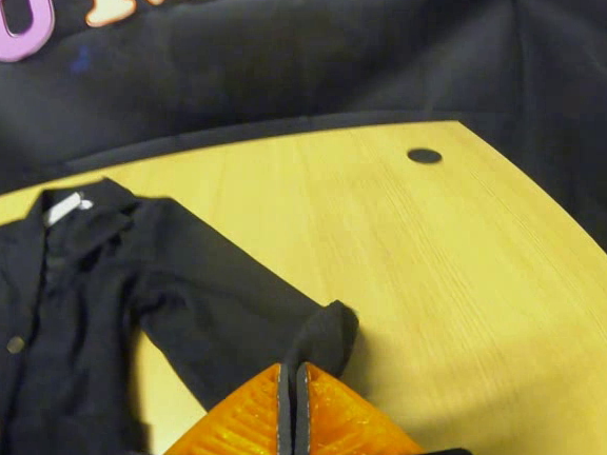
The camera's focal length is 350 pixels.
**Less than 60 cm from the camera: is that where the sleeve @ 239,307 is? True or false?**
True

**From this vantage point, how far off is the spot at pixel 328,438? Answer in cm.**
Approximately 8.7 cm

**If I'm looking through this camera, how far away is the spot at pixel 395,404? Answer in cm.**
Approximately 21.4 cm

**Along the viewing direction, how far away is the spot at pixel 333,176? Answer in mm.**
Approximately 480 mm

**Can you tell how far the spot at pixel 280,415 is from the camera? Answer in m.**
Approximately 0.100 m

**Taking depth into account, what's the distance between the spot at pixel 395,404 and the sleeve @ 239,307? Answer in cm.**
Approximately 16.4 cm

